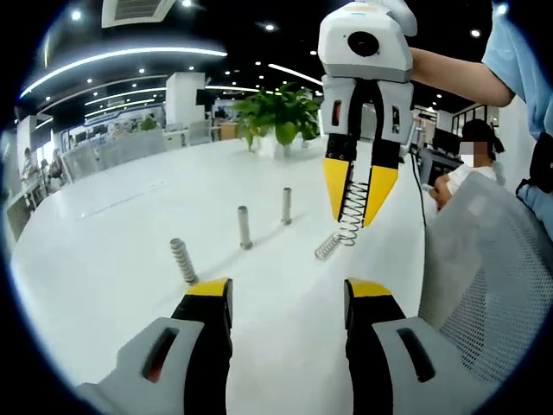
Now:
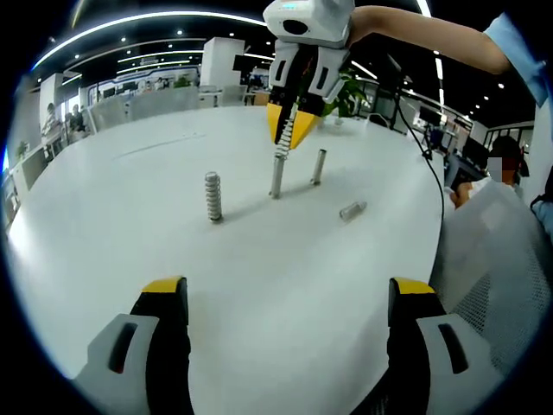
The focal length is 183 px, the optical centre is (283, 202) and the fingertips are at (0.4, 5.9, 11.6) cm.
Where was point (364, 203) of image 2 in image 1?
[340, 235]
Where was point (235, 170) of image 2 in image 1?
[204, 222]
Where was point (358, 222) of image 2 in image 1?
[336, 257]
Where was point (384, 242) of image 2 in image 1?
[366, 272]
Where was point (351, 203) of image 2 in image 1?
[326, 238]
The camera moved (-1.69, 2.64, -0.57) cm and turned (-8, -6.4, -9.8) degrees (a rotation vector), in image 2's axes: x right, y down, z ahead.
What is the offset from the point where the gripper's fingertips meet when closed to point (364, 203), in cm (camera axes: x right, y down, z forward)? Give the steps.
In image 1: (340, 235)
Lens distortion: too large to triangulate
Depth by eye ≈ 26.3 cm
Right of the camera ≈ 12.4 cm
Down from the camera ≈ 0.2 cm
Offset = (right, down, depth) − fingertips = (12.4, 0.2, 26.3) − (0.4, 5.9, 11.6) = (12.0, -5.7, 14.7) cm
Between the fingers? no
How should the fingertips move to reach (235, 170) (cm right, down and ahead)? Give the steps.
In image 1: (204, 222)
Lens distortion: too large to triangulate
Depth by eye ≈ 31.0 cm
Right of the camera ≈ -8.5 cm
Down from the camera ≈ -5.6 cm
Offset = (right, down, depth) − fingertips = (-8.5, -5.6, 31.0) − (0.4, 5.9, 11.6) = (-8.9, -11.5, 19.4) cm
Between the fingers? no
